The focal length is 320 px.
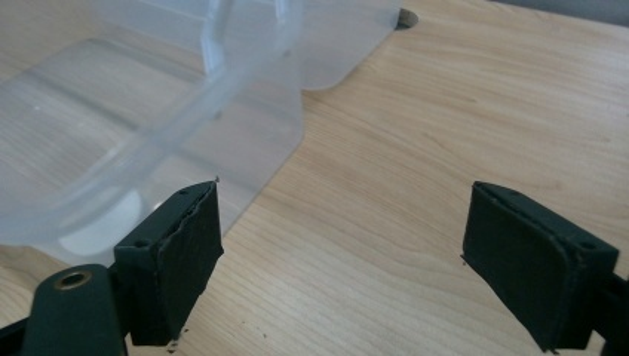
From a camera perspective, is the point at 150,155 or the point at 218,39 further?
the point at 218,39

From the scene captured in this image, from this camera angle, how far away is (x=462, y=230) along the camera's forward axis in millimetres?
202

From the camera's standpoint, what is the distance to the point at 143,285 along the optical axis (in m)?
0.065

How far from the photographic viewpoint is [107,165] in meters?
0.116

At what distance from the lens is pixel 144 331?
69 millimetres

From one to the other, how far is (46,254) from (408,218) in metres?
0.234

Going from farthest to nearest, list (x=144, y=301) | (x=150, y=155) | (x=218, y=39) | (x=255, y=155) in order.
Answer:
1. (x=255, y=155)
2. (x=218, y=39)
3. (x=150, y=155)
4. (x=144, y=301)

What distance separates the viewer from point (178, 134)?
0.437 feet

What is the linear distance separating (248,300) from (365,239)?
0.079 meters

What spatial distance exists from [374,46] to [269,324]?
27.0 cm

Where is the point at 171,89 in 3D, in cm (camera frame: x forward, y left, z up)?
(29.6, 13.1, 8.2)

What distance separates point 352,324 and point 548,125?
21.7 cm

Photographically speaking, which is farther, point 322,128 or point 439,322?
point 322,128

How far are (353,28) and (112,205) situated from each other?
246 mm

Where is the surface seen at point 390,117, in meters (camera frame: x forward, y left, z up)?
(0.264, -0.064, 0.050)

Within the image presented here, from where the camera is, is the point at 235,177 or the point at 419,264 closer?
the point at 419,264

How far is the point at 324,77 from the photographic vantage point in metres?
0.282

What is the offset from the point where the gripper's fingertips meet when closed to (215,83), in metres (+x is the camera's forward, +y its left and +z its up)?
(0.035, 0.054, 0.052)

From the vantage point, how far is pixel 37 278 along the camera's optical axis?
0.196 metres

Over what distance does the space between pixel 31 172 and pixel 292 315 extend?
230 millimetres

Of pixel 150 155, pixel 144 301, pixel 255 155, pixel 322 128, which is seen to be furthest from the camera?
pixel 322 128

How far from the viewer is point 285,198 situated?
0.223m

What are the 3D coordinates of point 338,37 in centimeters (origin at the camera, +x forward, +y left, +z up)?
(27.3, -2.2, 12.0)

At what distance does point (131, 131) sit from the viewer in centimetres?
26.7

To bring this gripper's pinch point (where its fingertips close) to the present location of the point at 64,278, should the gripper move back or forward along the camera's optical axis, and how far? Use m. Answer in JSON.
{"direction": "back", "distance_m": 0.049}

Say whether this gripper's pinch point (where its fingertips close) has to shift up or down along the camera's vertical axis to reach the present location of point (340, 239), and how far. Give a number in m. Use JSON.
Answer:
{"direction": "down", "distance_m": 0.030}

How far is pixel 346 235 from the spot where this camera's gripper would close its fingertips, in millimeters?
96
